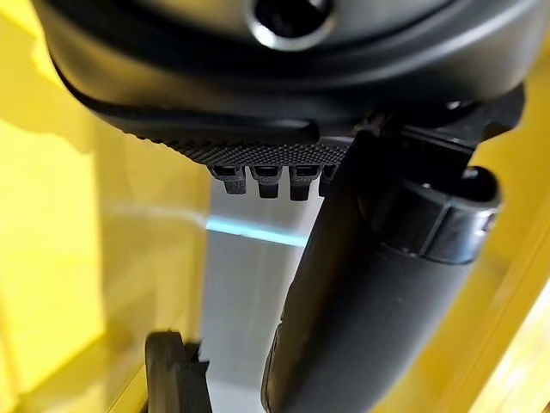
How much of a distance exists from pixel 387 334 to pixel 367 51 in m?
0.067

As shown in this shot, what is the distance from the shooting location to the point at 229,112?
0.063m

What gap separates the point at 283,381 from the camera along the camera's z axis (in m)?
0.096

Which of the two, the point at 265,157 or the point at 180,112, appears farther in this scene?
the point at 265,157

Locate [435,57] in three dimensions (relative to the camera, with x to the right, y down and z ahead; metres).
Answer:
(0.026, -0.028, 0.046)

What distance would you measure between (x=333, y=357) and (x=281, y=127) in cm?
6.8

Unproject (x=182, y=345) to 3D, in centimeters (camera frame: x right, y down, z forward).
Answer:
(-10.2, 12.5, 25.4)

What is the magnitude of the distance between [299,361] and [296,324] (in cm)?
1.2

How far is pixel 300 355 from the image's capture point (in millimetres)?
85

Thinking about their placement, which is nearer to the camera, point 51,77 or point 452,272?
point 452,272

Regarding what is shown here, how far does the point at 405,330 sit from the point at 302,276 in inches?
1.26

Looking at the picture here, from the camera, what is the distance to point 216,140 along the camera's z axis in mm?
77

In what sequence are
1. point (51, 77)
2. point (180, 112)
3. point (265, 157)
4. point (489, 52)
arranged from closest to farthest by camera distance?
point (489, 52) → point (180, 112) → point (265, 157) → point (51, 77)

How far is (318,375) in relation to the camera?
8.4 centimetres

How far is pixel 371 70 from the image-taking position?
49 millimetres

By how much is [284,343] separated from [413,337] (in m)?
0.043

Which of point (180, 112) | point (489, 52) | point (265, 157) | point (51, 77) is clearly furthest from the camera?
point (51, 77)

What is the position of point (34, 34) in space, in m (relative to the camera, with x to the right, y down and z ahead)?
(-0.170, -0.122, 0.171)

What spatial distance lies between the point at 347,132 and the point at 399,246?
1.21 inches

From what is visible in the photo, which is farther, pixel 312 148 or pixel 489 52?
pixel 312 148

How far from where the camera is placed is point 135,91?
0.198 feet

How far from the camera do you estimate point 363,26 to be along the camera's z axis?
0.044 m

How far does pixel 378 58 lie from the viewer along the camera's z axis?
0.155 ft
